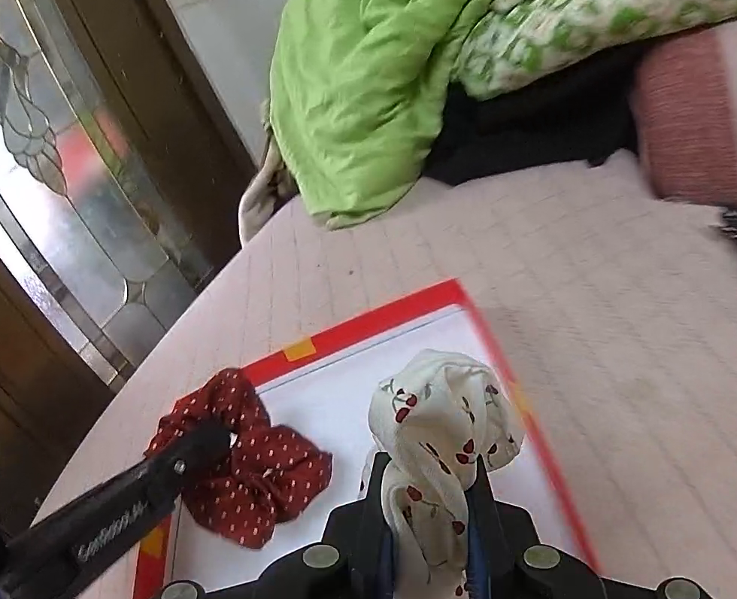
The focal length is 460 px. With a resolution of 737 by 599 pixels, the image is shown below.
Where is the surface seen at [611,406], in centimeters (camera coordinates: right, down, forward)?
(14.0, 6.0, 23.6)

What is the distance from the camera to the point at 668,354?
0.798 ft

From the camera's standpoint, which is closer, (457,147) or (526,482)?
(526,482)

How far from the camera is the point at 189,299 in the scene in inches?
38.48

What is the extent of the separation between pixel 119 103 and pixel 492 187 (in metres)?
0.798

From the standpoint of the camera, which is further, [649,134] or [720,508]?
[649,134]

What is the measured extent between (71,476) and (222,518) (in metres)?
0.372

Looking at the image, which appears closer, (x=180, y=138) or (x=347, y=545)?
(x=347, y=545)

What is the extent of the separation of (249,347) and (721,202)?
0.494m

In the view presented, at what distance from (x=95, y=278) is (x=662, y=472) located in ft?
3.111

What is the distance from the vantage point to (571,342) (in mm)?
288

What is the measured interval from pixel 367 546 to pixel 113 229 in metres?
0.943

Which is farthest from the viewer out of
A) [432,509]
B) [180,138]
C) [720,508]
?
[180,138]

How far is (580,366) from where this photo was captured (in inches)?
10.57

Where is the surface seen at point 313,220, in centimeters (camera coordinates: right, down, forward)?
(-7.3, -10.4, 60.0)

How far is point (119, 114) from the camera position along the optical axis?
31.98 inches

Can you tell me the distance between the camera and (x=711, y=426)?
0.635 ft

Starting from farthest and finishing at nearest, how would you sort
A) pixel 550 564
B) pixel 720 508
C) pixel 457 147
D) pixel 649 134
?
1. pixel 457 147
2. pixel 649 134
3. pixel 720 508
4. pixel 550 564

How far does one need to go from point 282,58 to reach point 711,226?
1.919 ft

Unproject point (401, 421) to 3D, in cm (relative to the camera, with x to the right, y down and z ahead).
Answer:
(0.7, 2.8, 10.4)

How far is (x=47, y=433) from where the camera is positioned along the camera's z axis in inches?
27.72

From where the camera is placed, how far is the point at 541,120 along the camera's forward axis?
464 mm

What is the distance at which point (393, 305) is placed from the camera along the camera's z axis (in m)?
0.354
